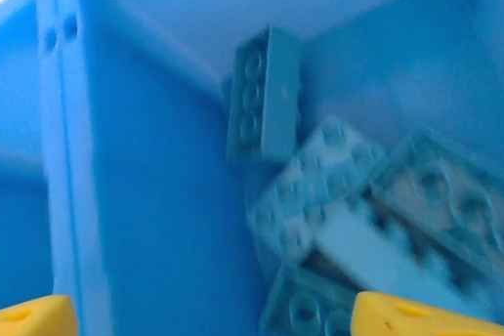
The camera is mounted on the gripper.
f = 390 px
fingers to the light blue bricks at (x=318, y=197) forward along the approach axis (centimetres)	8
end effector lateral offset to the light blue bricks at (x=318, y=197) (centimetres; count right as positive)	5
